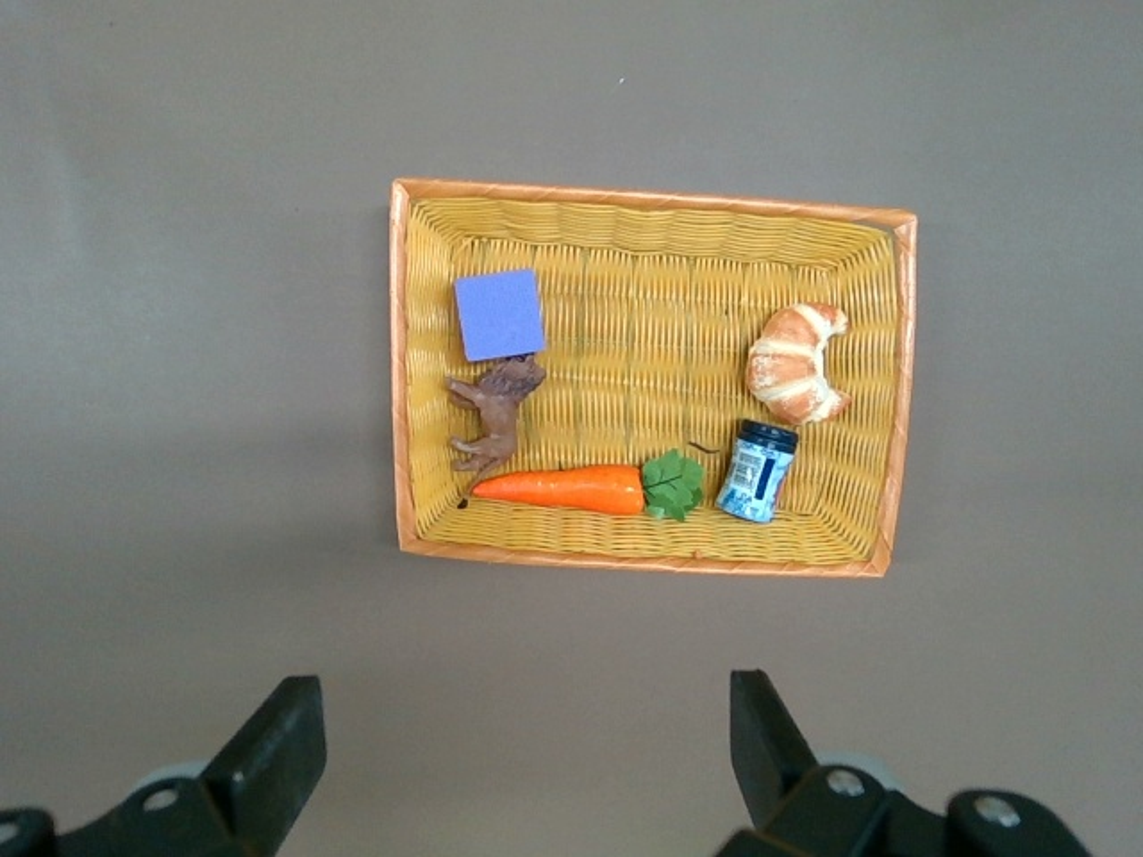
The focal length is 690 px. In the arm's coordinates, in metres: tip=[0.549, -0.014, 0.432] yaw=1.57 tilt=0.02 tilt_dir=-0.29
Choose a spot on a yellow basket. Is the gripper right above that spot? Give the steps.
Yellow basket: pixel (625, 234)
Where the gripper would land: (560, 435)
Error right in the picture ~ 0.053 m
Error up in the picture ~ 0.162 m
Picture right, in the arm's axes = (cos(yaw), sin(yaw)) = (cos(1.57), sin(1.57)) = (0.001, 1.000)
Picture up, in the arm's axes = (-sin(yaw), cos(yaw)) = (-1.000, 0.001)
Move = error right * picture right + error up * picture up = 0.053 * (0.001, 1.000) + 0.162 * (-1.000, 0.001) = (-0.162, 0.053) m
New position = tip + move = (0.549, -0.014) + (-0.162, 0.053) = (0.387, 0.039) m
Length of the move = sqrt((-0.162)**2 + 0.053**2) = 0.170 m
Lined up (within 0.02 m)? 0.170 >= 0.02, so no
